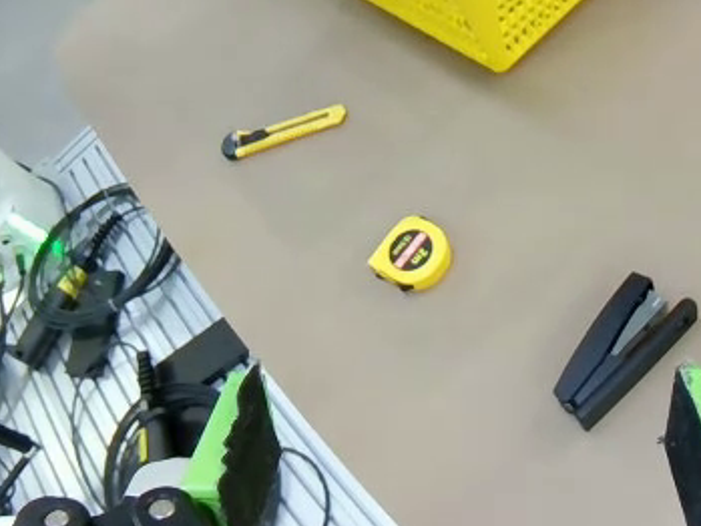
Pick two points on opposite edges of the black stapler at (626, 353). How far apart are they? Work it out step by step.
Actual span ≈ 5.3 cm
Edge pixels: (593, 321), (645, 372)
Span in pixels = √((645 − 593)² + (372 − 321)²) = 73 px
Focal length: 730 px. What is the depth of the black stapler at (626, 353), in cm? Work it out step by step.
Depth = focal length × actual span ÷ span in pixels = 730 × 5.3 ÷ 73 = 53.0 cm
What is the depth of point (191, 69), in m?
0.875
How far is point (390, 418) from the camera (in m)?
0.548
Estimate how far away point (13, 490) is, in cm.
70.6
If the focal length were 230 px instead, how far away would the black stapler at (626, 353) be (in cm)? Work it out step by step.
Depth = focal length × actual span ÷ span in pixels = 230 × 5.3 ÷ 73 = 16.7 cm
